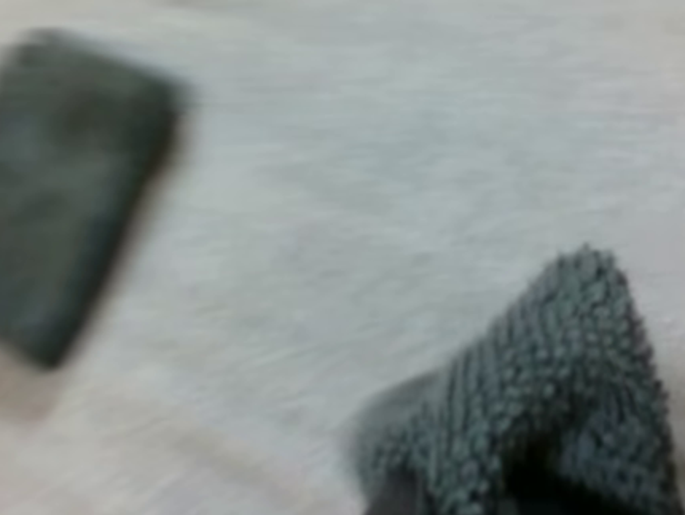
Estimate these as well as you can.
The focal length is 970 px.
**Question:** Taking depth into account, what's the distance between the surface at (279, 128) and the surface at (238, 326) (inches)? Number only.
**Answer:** 3.9

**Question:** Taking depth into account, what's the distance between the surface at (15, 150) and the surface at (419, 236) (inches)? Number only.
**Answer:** 9.1

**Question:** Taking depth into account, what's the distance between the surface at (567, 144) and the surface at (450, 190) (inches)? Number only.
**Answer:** 2.1

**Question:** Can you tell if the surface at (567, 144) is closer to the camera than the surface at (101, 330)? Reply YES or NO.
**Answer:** YES.

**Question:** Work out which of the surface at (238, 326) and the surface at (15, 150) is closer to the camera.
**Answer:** surface at (238, 326)

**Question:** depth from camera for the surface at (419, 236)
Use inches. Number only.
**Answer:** 16.1

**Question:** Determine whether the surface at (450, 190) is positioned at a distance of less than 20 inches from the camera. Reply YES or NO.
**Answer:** YES.

